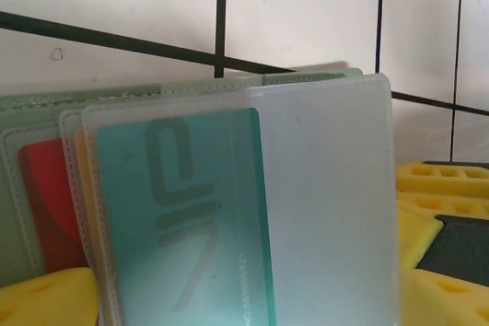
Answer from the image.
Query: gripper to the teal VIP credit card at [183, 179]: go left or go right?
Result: left
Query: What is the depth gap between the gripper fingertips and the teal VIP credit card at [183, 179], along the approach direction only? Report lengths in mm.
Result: roughly 21 millimetres
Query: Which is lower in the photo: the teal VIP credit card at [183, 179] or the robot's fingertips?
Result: the robot's fingertips
